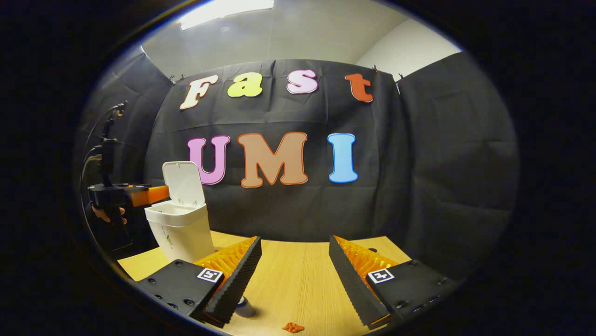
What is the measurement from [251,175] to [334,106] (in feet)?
1.990

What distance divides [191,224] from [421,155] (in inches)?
43.47

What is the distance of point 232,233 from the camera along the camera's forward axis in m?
0.758

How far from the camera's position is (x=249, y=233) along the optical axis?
0.751 m

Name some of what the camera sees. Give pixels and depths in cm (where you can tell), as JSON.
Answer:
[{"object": "small cylinder", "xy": [244, 308]}, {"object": "desk", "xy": [298, 280], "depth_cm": 39.5}, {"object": "small orange scrap", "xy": [293, 327]}]

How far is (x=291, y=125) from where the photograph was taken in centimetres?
71.6

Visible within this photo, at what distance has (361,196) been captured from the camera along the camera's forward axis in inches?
27.81

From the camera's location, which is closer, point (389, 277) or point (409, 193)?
point (389, 277)

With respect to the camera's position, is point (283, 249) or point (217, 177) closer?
point (283, 249)

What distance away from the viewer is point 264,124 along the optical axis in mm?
721

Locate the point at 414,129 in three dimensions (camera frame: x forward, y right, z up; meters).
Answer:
(0.679, 0.747, 0.373)

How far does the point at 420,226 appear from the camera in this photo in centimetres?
59.5

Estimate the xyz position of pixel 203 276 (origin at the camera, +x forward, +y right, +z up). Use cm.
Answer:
(6.1, -5.3, -6.2)

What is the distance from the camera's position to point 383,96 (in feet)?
2.377

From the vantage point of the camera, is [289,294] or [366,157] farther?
[366,157]

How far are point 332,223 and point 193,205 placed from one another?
626mm

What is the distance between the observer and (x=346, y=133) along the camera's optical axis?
28.47 inches

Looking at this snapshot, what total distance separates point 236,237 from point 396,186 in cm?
90.9
